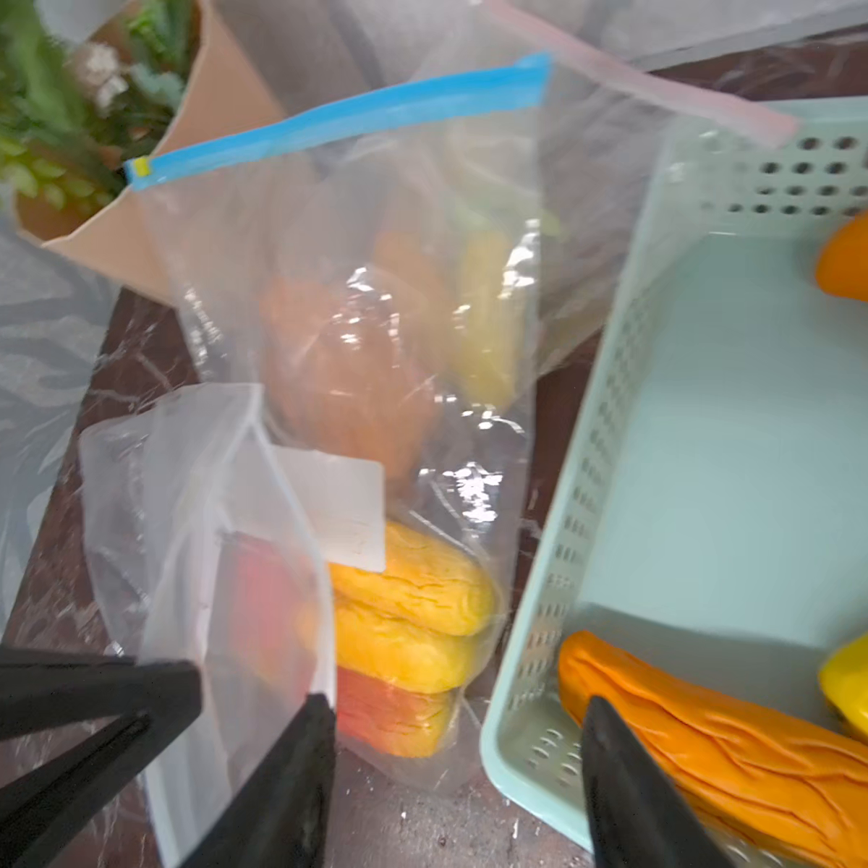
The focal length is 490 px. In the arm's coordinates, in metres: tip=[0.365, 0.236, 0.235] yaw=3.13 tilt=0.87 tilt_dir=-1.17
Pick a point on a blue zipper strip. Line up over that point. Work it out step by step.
Blue zipper strip: at (503, 88)
Going straight down, the gripper lands at: (610, 646)
Error right in the image: about 0.010 m, after correcting for the viewing angle (in raw pixels, the point is left of the landing spot)
Error up in the image: about 0.163 m
Image right, in the arm's axes = (cos(yaw), sin(yaw)) = (cos(3.13), sin(3.13)) = (-1.000, 0.012)
Image up, in the arm's axes = (-sin(yaw), cos(yaw)) = (-0.012, -1.000)
Move = error right * image right + error up * image up = 0.010 * (-1.000, 0.012) + 0.163 * (-0.012, -1.000) = (-0.012, -0.163) m
Target = tip + move = (0.365, 0.236) + (-0.012, -0.163) = (0.353, 0.073) m
Length of the move = sqrt((-0.012)^2 + (-0.163)^2) = 0.163 m
Lined up before the move (within 0.02 m)? 0.163 >= 0.02, so no
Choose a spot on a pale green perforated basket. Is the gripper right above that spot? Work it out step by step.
Pale green perforated basket: at (817, 474)
Going straight down, the gripper lands at: (610, 646)
Error right in the image: about 0.114 m
Error up in the image: about 0.084 m
Image right, in the arm's axes = (cos(yaw), sin(yaw)) = (cos(3.13), sin(3.13)) = (-1.000, 0.012)
Image up, in the arm's axes = (-sin(yaw), cos(yaw)) = (-0.012, -1.000)
Move = error right * image right + error up * image up = 0.114 * (-1.000, 0.012) + 0.084 * (-0.012, -1.000) = (-0.115, -0.083) m
Target = tip + move = (0.365, 0.236) + (-0.115, -0.083) = (0.250, 0.153) m
Length of the move = sqrt((-0.115)^2 + (-0.083)^2) = 0.142 m
Lined up (within 0.02 m)? 0.142 >= 0.02, so no
